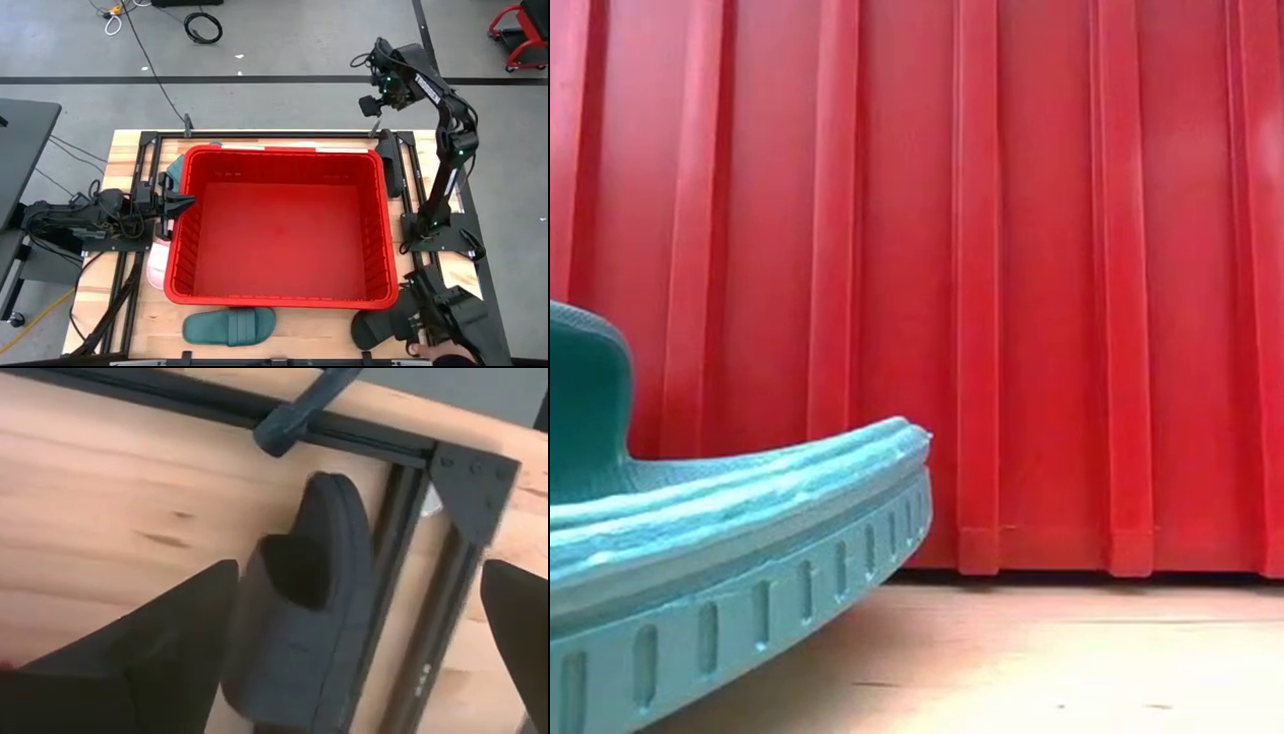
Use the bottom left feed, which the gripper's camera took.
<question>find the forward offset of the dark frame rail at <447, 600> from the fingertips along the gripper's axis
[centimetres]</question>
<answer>approx. 15.6 centimetres</answer>
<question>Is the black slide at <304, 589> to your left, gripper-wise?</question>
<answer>yes</answer>
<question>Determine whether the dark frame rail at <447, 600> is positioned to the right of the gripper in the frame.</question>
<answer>yes</answer>
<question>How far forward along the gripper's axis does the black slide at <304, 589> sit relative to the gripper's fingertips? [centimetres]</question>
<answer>approx. 9.0 centimetres</answer>
